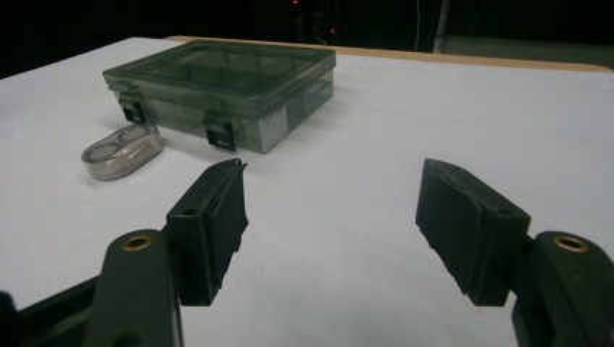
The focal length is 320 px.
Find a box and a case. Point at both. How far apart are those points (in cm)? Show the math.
Box: pixel (225, 90), depth ≈ 24.1 cm
Case: pixel (123, 149), depth ≈ 24.7 cm
Gap in the image plane ≈ 9.3 cm
Depth gap = 24.7 - 24.1 = 0.6 cm
Straight-line distance = √(gap in the image plane² + depth gap²) = √(9.3² + 0.6²) = 9.3 cm
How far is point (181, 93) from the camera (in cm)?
26.0
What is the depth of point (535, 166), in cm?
21.8
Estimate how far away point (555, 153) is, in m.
0.228
